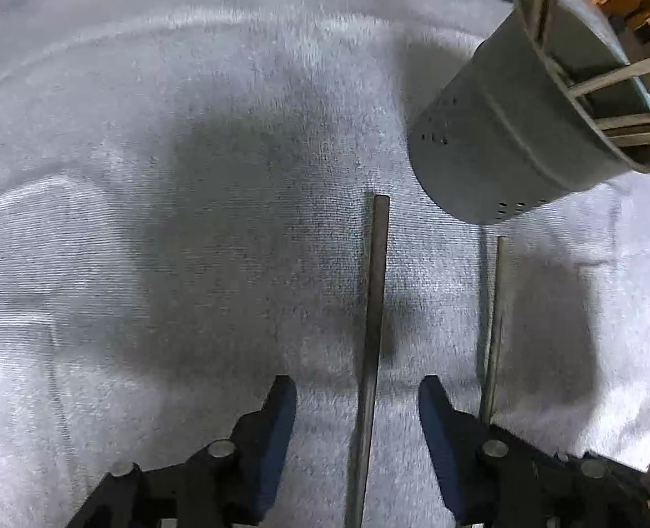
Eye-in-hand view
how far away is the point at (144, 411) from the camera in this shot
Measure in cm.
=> Its depth is about 12.8 centimetres.
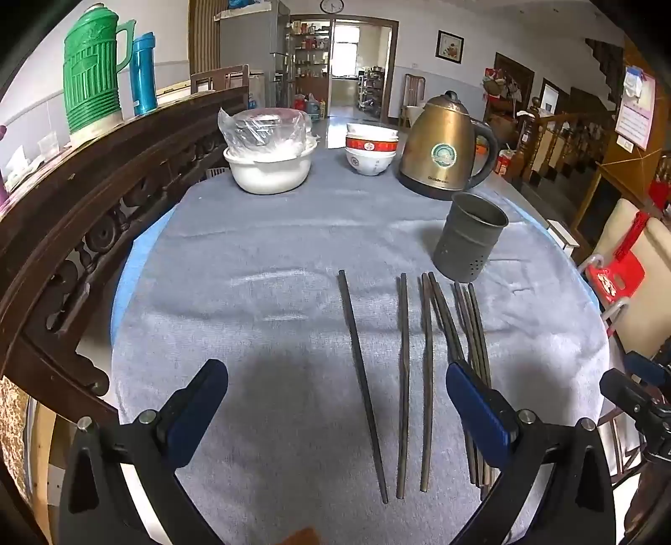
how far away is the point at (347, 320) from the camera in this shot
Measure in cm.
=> Its depth is about 26.7 centimetres.
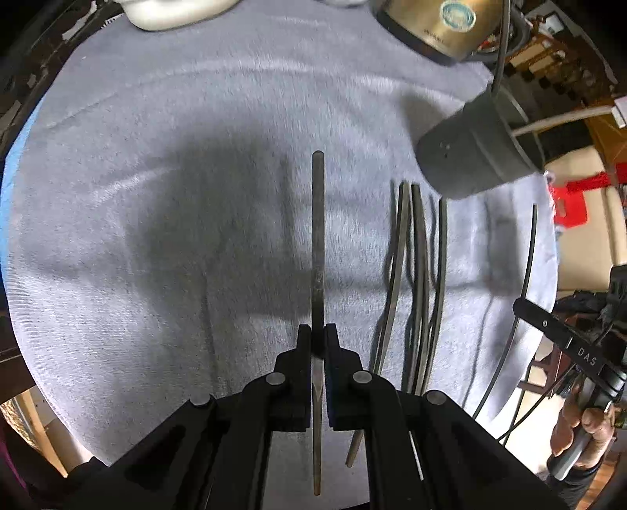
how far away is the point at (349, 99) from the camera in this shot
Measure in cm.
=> Its depth is about 17.0 centimetres.
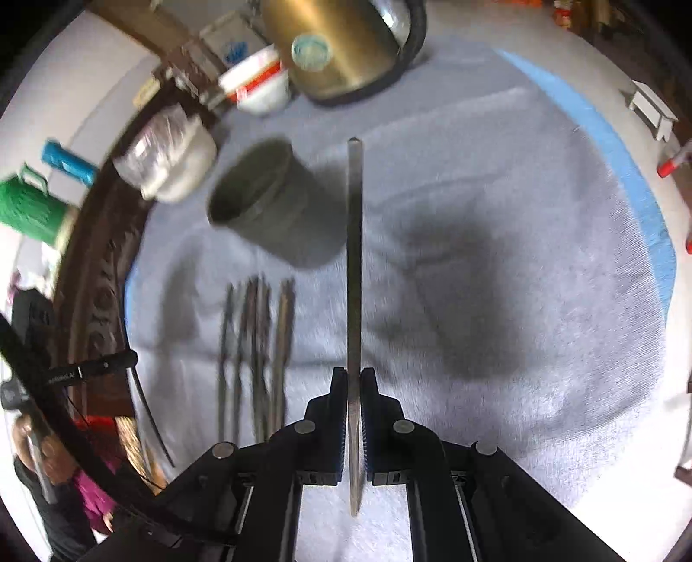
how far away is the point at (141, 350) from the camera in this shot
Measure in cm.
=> Its depth is about 35.0 centimetres.
